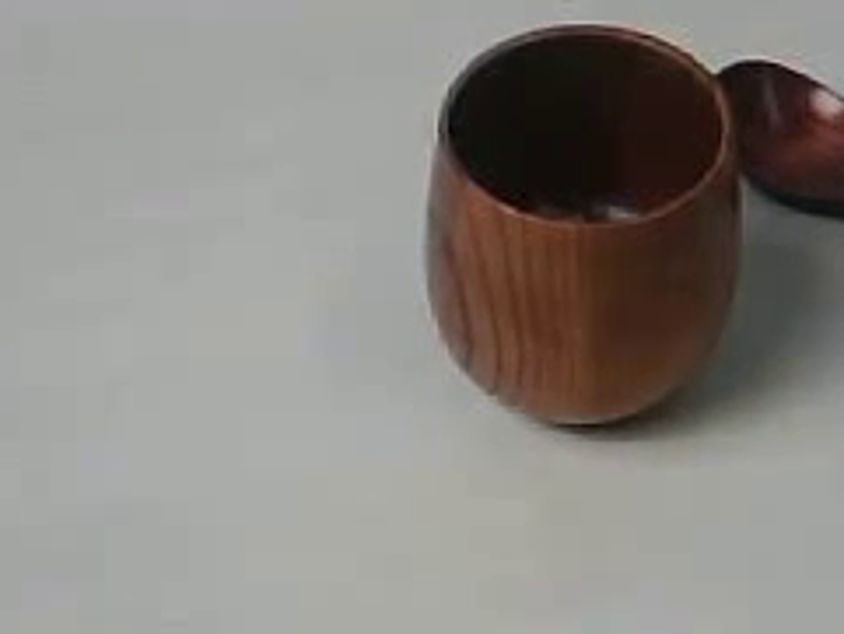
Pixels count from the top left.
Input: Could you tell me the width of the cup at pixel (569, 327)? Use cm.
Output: My estimate is 6.9 centimetres.
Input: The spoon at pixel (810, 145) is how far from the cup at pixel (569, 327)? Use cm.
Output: Best guess: 12.9 centimetres.
